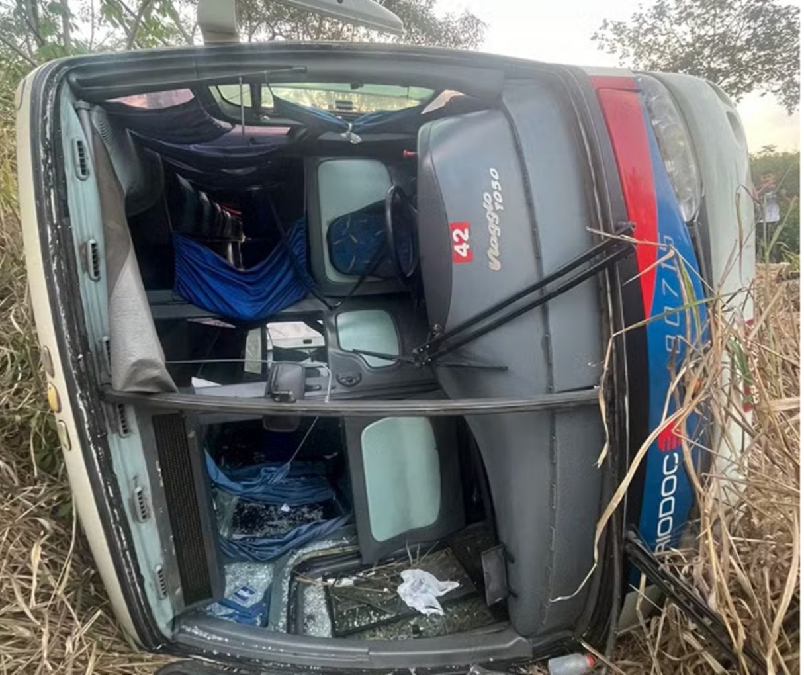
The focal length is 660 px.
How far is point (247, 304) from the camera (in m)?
3.65
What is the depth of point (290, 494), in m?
3.62
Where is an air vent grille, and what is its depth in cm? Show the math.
Location: (183, 507)
Opposite edges: (167, 415), (199, 600)
Apparent size = √((199 − 167)² + (600 − 415)²) = 188 px
Physical size ≈ 75.7 cm
Depth = focal length × physical size / apparent size = 660 × 75.7 / 188 = 265.8 cm
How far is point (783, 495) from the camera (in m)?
2.07
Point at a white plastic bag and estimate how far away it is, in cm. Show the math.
Location: (423, 591)
Opposite edges: (400, 584), (440, 596)
Apparent size = √((440 − 400)² + (596 − 584)²) = 42 px
Physical size ≈ 18.9 cm
Depth = focal length × physical size / apparent size = 660 × 18.9 / 42 = 297.0 cm
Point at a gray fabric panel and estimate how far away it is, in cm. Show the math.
Location: (126, 295)
Opposite edges: (97, 134), (143, 391)
Apparent size = √((143 − 97)² + (391 − 134)²) = 261 px
Physical size ≈ 92.8 cm
Depth = focal length × physical size / apparent size = 660 × 92.8 / 261 = 234.7 cm
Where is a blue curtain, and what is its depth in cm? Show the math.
Location: (357, 126)
Opposite edges: (273, 112), (419, 123)
Apparent size = √((419 − 273)² + (123 − 112)²) = 146 px
Physical size ≈ 73.8 cm
Depth = focal length × physical size / apparent size = 660 × 73.8 / 146 = 333.6 cm
